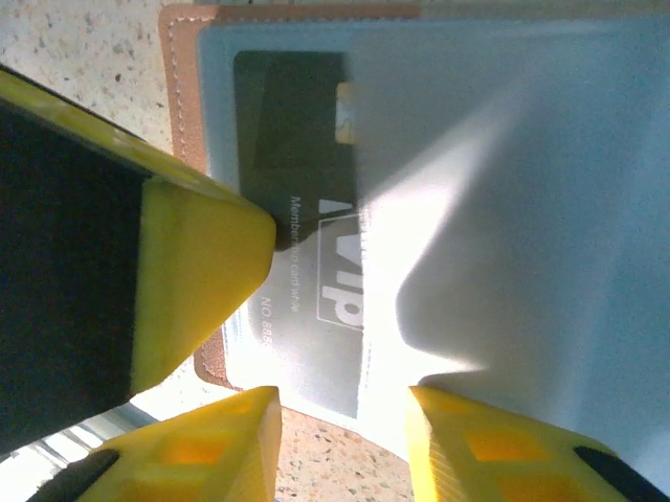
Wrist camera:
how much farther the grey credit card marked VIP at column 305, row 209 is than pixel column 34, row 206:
4.6 cm.
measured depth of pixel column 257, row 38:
8.6 cm.
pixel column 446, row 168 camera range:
7.6 cm.
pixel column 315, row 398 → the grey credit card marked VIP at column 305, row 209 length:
5.6 cm.
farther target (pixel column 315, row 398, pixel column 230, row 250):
Pixel column 315, row 398.
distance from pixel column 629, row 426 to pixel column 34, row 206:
10.4 cm.
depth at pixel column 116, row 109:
11.3 cm.
